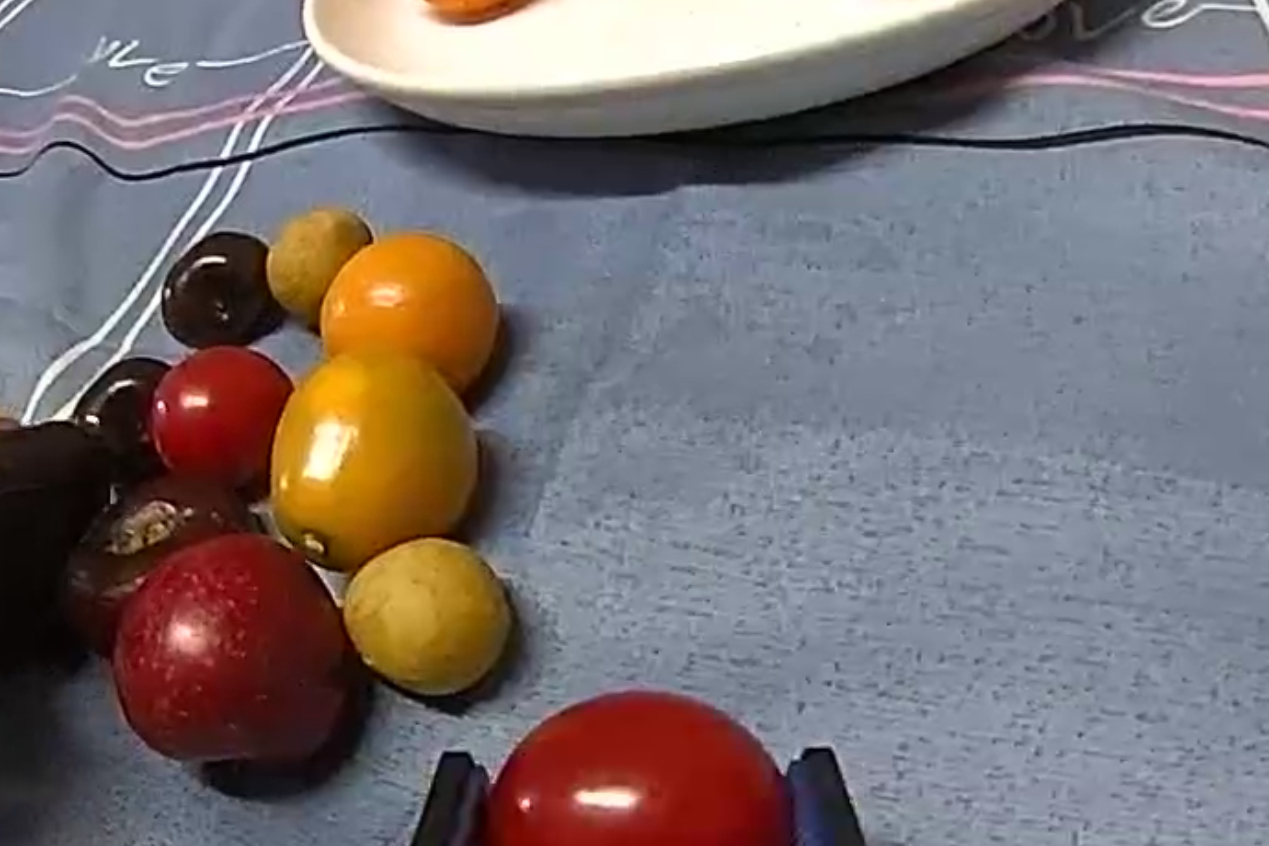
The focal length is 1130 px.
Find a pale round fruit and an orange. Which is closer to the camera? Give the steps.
Pale round fruit: pixel (429, 613), depth ~ 17.3 cm
Orange: pixel (418, 297), depth ~ 21.5 cm
Comparison: 17.3 < 21.5
Closer to the camera: pale round fruit
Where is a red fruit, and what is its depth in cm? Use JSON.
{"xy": [642, 821], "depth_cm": 10.6}
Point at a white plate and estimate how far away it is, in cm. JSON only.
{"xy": [530, 81], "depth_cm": 23.4}
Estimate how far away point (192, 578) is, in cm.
16.7
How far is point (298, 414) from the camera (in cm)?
19.1
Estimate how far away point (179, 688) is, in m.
0.16
